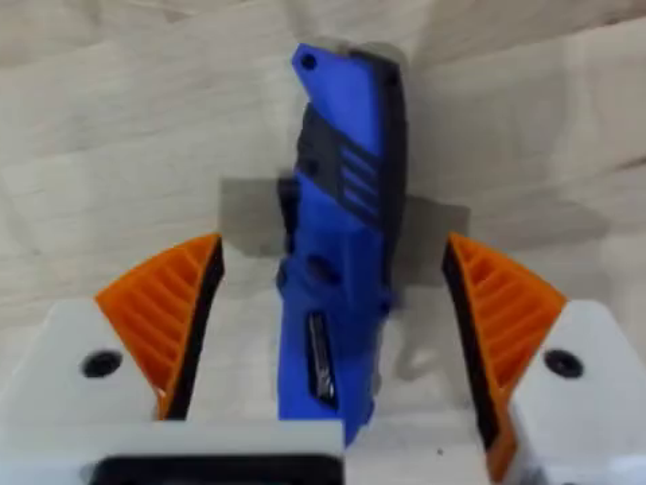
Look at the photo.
Depth to the point at <638, 84>, please.
Answer:
The point at <638, 84> sits about 21 cm away.
Depth to the point at <611, 191>, please.
Answer:
The point at <611, 191> sits about 22 cm away.
Depth to the point at <241, 140>, please.
Answer:
The point at <241, 140> sits about 24 cm away.
Depth to the point at <146, 123>, please.
Answer:
The point at <146, 123> sits about 24 cm away.
Depth to the point at <439, 309>, please.
Answer:
The point at <439, 309> sits about 25 cm away.
Depth to the point at <629, 124>, please.
Answer:
The point at <629, 124> sits about 21 cm away.
In this picture, how far from the camera is the point at <82, 136>?
Answer:
25 cm, roughly.
